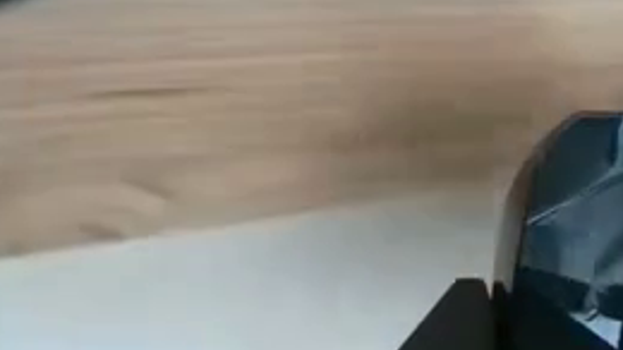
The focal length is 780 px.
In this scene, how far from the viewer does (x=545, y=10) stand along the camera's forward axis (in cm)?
13.4

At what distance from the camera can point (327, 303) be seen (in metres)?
0.139

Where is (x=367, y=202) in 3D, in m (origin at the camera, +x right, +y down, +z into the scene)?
(0.010, 0.005, 0.135)

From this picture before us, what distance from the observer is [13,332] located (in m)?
0.119

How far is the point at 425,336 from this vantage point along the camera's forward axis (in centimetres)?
8.4

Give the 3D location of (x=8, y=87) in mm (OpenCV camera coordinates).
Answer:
(-38, -11, 106)

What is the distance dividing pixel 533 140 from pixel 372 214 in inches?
1.39

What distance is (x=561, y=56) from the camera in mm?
139

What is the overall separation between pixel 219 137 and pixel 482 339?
0.178ft

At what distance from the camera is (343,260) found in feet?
0.450

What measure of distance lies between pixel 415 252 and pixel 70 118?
65 mm

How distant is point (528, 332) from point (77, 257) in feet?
0.221

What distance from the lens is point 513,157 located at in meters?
0.144

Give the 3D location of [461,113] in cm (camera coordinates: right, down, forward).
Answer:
(2.7, -1.1, 13.5)

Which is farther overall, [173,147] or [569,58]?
[569,58]

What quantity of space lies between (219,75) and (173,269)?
3.2cm

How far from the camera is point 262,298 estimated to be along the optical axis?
134 millimetres

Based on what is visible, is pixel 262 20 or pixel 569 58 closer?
pixel 262 20

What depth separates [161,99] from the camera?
11.4 centimetres

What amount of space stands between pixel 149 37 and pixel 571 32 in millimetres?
75
